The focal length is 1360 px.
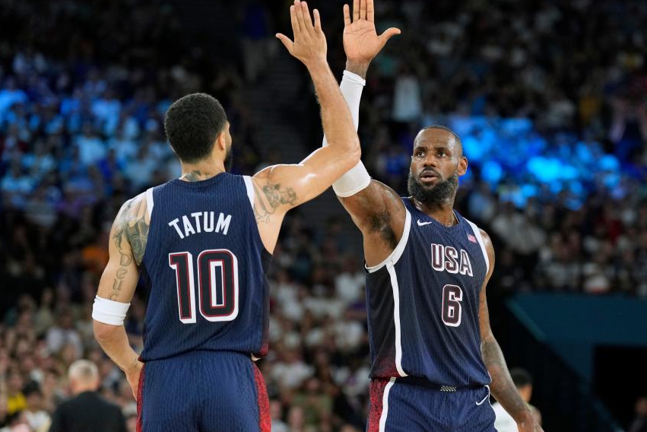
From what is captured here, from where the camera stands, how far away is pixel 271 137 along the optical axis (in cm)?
2448

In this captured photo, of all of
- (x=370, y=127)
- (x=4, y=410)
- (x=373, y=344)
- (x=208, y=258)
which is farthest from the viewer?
(x=370, y=127)

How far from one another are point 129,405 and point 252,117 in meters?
10.3

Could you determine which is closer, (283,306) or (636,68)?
(283,306)

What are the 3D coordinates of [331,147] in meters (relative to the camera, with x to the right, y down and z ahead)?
(0.04, -0.31, 6.14)

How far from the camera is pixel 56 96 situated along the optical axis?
21.4 metres

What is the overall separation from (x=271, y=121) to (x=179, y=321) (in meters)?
19.4

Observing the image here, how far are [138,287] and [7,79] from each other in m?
4.08

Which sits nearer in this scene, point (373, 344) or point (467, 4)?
point (373, 344)

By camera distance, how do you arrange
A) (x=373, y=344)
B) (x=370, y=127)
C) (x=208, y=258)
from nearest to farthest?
(x=208, y=258) < (x=373, y=344) < (x=370, y=127)

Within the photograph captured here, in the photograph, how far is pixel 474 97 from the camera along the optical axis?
24.7 meters

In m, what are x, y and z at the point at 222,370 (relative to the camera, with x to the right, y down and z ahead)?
(-0.42, 0.64, 5.70)

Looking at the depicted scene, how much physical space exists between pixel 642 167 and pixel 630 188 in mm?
986

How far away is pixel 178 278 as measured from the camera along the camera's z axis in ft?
18.8

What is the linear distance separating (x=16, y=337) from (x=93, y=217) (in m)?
3.39

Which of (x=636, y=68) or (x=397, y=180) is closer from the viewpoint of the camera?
(x=397, y=180)

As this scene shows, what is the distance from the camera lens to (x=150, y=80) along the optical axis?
2281 cm

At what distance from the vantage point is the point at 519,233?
71.6ft

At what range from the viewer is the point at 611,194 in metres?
23.1

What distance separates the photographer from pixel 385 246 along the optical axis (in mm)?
6769

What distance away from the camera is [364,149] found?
23227 millimetres

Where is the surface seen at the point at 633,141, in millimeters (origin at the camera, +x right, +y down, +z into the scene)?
(5682, -1360, 24783)

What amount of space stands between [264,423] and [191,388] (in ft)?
1.24
